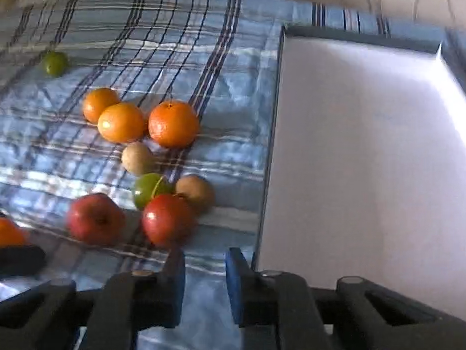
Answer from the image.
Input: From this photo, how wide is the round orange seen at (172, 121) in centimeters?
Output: 3.8
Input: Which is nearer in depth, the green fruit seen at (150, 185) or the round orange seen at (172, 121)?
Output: green fruit
